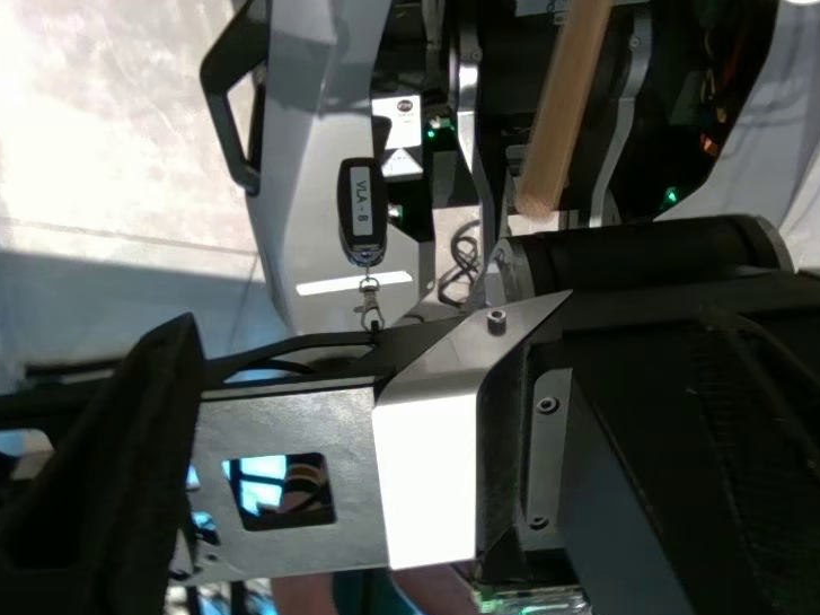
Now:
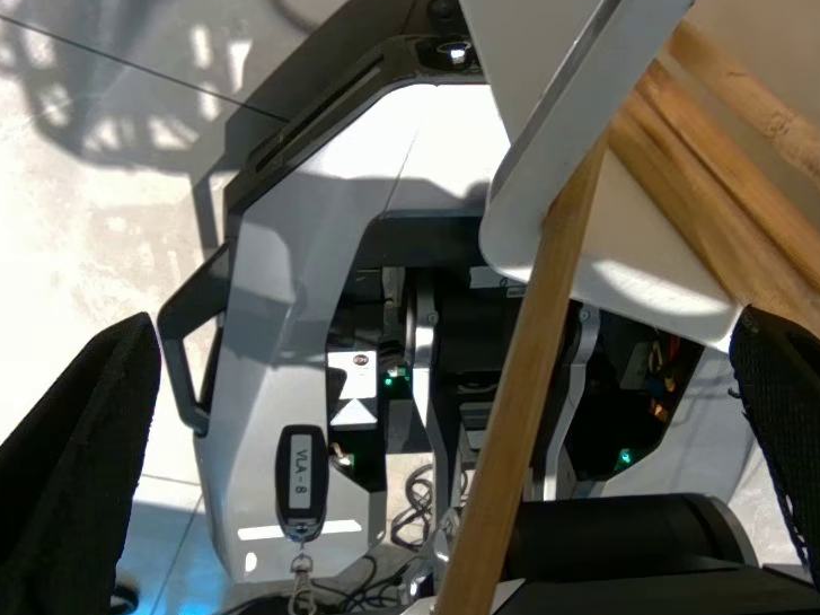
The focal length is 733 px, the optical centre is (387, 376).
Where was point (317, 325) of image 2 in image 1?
[360, 68]
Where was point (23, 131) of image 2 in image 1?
out of view
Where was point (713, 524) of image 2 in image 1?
[755, 240]
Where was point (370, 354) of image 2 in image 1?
[414, 100]
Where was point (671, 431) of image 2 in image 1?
[719, 166]
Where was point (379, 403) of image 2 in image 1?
[424, 153]
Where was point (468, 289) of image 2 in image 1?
[513, 18]
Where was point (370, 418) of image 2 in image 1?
[416, 168]
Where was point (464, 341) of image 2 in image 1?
[508, 79]
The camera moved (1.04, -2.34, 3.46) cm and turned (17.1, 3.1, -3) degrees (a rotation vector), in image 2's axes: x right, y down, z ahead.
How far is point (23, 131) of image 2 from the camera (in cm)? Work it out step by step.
Same point in image 1: out of view, so can't triangulate
Depth: about 70.2 cm
